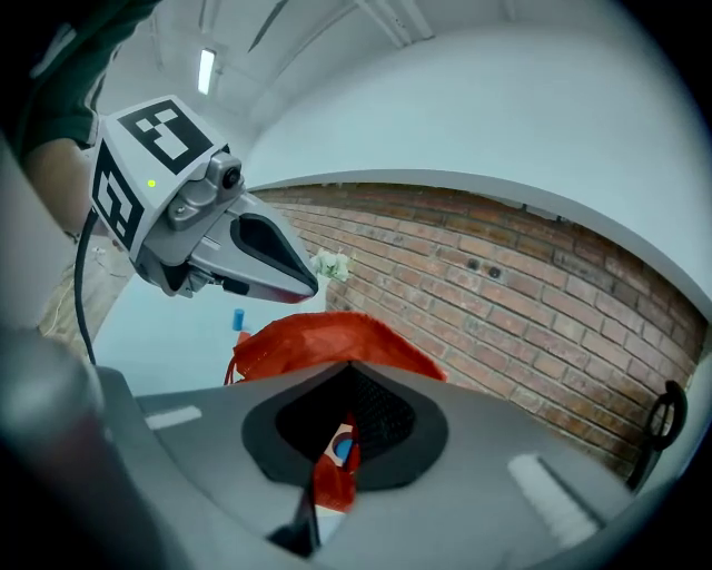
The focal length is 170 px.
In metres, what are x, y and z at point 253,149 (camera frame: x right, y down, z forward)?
(-1.988, -2.641, 2.574)

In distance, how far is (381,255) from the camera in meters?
0.680

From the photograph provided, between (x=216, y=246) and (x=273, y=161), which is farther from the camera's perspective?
(x=273, y=161)

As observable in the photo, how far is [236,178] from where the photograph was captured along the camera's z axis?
0.101 meters

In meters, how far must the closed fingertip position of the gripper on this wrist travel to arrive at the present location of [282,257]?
0.099

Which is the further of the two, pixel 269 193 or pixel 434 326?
pixel 269 193

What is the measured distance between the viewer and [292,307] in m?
0.739

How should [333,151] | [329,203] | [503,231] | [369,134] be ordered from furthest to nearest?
[329,203]
[333,151]
[369,134]
[503,231]

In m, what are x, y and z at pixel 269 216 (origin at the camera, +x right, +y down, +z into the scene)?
(-0.074, -0.059, 0.137)

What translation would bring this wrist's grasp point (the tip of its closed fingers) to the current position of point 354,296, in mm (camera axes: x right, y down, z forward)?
(12, 9, 630)

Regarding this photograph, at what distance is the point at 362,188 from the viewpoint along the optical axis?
0.794m

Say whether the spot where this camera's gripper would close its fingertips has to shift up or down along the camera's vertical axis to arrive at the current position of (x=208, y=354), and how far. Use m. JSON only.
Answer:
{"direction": "down", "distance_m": 0.115}

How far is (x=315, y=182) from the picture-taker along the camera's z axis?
38.46 inches

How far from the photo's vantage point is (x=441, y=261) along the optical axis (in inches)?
20.91

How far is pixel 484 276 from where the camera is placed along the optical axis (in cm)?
44.0

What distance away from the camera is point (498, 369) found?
1.219ft

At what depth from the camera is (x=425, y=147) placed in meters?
0.458

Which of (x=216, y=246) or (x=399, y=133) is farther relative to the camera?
(x=399, y=133)

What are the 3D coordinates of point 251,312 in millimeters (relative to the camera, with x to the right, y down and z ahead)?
(-366, 108, 557)

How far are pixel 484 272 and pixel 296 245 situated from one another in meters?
0.537

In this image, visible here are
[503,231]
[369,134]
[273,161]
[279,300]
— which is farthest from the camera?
[273,161]

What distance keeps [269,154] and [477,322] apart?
95.03 inches

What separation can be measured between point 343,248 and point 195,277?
723 mm

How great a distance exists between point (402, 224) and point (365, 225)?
7.16 inches

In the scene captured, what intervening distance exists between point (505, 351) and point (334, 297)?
27.48 inches

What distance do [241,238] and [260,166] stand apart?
2.391 meters

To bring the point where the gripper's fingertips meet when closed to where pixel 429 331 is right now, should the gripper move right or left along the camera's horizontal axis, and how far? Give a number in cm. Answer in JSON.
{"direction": "right", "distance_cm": 26.2}
